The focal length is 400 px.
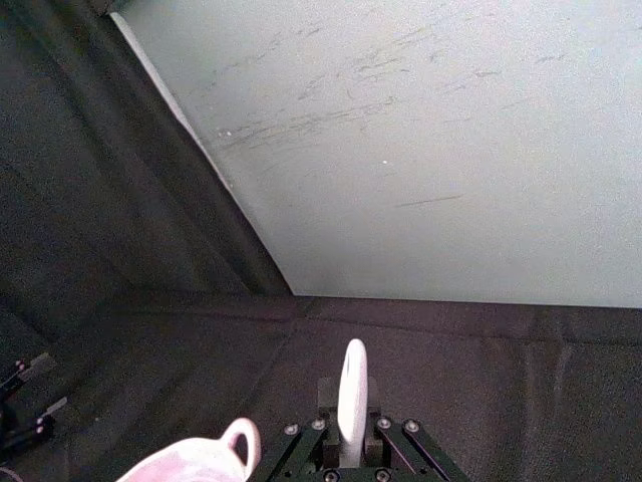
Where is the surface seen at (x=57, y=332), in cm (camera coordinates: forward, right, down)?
(83.6, -56.1, 19.5)

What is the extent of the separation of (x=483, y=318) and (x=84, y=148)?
81.9cm

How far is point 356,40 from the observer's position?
1.953 ft

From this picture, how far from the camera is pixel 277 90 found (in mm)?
718

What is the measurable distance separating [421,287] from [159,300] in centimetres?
53.7

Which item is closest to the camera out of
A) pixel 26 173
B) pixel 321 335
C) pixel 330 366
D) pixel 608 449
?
pixel 608 449

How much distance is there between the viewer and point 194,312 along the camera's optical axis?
2.092ft

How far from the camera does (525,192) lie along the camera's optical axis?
61.8cm

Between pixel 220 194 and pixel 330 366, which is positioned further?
pixel 220 194

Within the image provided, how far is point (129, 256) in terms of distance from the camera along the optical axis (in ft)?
2.96

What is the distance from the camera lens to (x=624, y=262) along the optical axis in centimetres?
61.5

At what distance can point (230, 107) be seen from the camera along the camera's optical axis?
31.49 inches

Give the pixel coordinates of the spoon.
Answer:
(351, 386)

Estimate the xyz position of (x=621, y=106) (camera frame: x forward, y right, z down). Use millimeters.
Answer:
(491, 378, -169)

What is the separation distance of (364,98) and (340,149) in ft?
0.37

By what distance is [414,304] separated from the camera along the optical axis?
416mm

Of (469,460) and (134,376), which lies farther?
(134,376)

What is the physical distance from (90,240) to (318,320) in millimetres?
634
